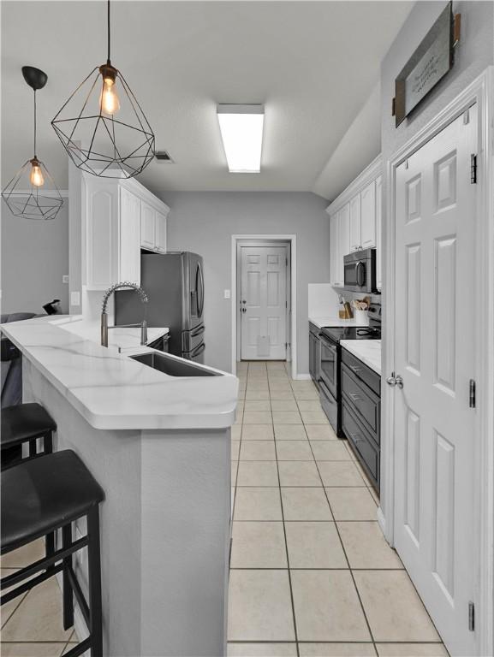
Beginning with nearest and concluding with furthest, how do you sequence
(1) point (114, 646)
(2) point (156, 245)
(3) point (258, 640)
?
(1) point (114, 646) → (3) point (258, 640) → (2) point (156, 245)

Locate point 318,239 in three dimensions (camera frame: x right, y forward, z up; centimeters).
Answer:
(100, 555, 123)

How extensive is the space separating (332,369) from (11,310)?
15.0ft

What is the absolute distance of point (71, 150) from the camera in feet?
12.0

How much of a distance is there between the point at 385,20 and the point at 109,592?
264cm

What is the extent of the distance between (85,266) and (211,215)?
2.37m

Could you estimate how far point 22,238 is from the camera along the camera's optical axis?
5480 mm

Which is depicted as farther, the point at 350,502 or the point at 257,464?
the point at 257,464

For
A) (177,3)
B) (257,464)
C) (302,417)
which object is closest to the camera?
(177,3)

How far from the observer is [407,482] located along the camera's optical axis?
71.3 inches

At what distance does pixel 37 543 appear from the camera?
2004 millimetres

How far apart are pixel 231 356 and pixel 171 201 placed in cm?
228

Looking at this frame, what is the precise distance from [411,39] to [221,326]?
13.5 ft

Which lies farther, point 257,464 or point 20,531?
point 257,464

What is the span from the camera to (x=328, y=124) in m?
3.22

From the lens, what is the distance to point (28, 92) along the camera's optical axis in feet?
8.71

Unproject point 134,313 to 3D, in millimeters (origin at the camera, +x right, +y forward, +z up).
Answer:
(-1191, 4246, 159)

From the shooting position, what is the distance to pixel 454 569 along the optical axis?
1.38 metres

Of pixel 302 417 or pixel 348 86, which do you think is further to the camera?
pixel 302 417

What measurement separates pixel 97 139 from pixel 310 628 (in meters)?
3.88

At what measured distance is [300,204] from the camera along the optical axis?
5512 mm

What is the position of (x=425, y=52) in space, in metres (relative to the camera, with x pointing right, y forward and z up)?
(0.72, 1.60, 1.11)

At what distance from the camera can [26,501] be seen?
3.40 ft
